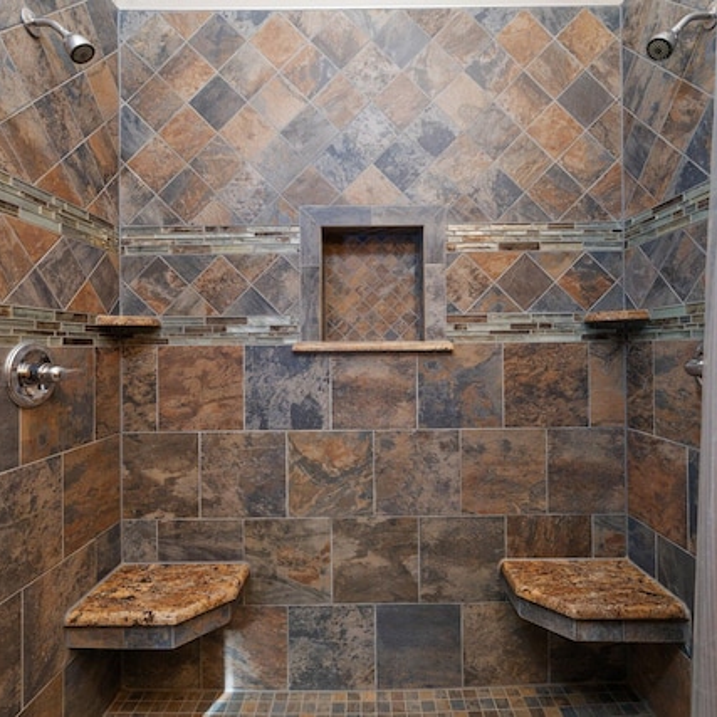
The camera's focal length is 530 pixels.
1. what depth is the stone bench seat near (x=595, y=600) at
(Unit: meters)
1.6 m
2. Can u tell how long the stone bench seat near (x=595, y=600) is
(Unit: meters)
0.6 m
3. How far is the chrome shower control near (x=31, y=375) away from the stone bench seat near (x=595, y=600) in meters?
1.7 m
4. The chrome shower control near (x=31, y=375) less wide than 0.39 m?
yes
